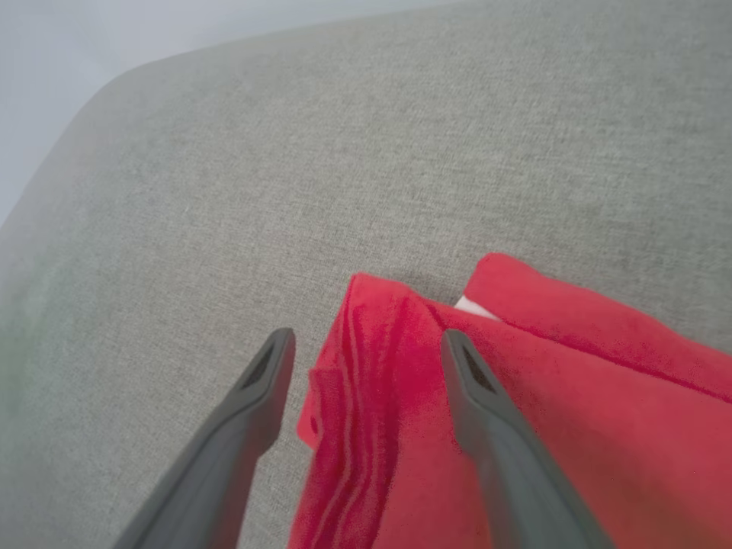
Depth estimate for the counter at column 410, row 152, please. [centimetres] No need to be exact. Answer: 19
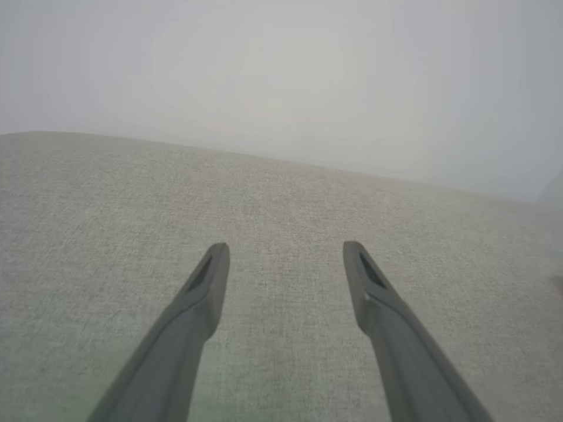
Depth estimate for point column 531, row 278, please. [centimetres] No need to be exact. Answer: 25
